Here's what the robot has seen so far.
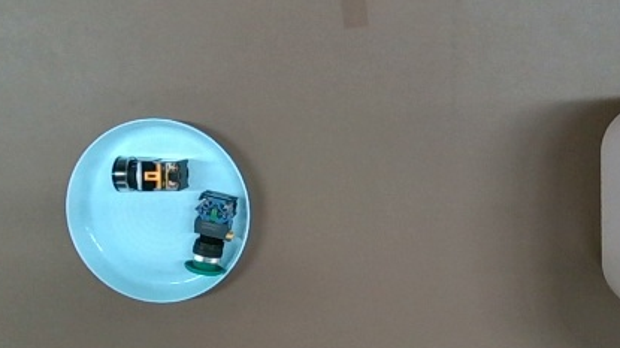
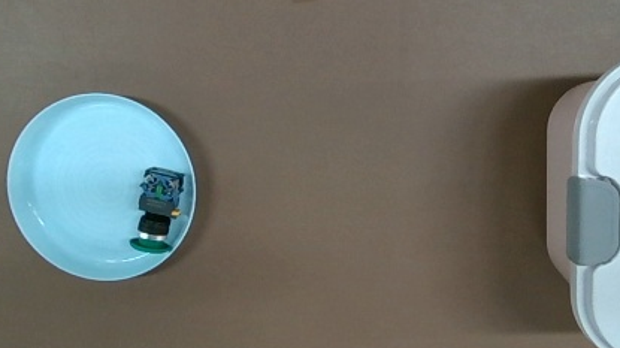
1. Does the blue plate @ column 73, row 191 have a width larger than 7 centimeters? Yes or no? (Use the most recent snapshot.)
Yes.
